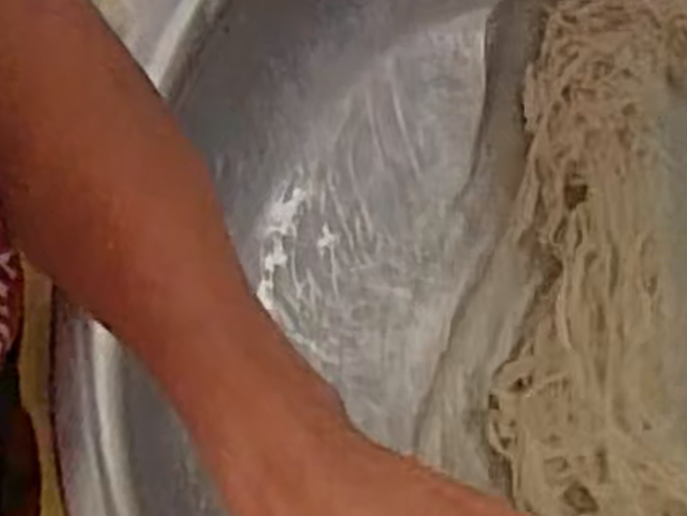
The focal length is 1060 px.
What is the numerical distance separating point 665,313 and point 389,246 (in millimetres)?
203

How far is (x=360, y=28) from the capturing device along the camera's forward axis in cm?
73.3

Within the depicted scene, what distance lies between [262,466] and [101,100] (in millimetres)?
154

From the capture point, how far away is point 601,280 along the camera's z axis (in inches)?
29.73

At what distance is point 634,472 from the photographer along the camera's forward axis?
0.720 m

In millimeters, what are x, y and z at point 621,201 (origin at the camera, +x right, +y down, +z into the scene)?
(205, -42, 762)

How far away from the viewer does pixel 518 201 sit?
2.541 feet

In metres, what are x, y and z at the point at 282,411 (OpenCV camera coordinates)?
(-0.019, 0.051, 0.357)

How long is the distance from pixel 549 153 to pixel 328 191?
16.8 centimetres

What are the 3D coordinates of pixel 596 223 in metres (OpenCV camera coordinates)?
(0.187, -0.025, 0.763)

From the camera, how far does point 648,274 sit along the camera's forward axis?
0.748 meters

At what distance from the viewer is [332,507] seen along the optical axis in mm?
334

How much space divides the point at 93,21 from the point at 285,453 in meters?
0.178

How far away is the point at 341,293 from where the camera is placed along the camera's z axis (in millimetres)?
738

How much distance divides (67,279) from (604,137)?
475 mm

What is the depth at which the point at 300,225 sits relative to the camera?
737mm

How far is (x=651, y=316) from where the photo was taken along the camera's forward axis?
0.741 meters
